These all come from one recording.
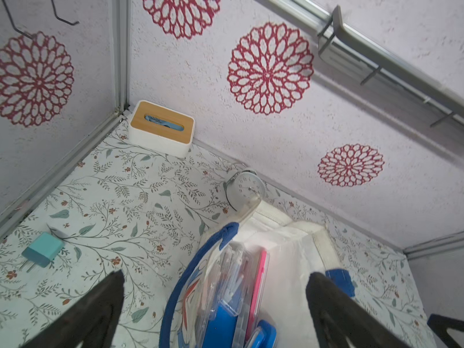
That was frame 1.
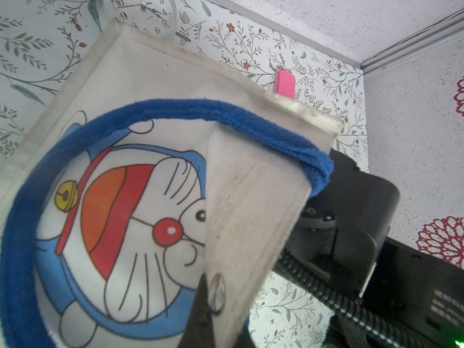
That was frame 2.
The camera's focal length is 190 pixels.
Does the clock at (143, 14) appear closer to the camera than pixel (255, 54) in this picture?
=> yes
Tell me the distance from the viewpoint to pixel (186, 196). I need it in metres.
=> 0.124
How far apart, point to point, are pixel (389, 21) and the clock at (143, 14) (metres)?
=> 0.607
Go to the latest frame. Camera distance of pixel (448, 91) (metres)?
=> 0.555
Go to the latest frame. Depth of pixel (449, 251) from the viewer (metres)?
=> 0.551
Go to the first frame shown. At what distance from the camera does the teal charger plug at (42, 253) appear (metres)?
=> 0.320
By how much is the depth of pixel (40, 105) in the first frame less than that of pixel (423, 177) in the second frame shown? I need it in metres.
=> 0.227
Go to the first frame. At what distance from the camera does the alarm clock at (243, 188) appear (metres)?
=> 0.571
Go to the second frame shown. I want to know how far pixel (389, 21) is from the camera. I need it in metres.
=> 0.526
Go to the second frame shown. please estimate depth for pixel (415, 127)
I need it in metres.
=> 0.607
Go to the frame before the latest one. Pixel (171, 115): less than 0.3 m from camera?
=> no
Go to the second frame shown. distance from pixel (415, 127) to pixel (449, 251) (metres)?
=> 0.320
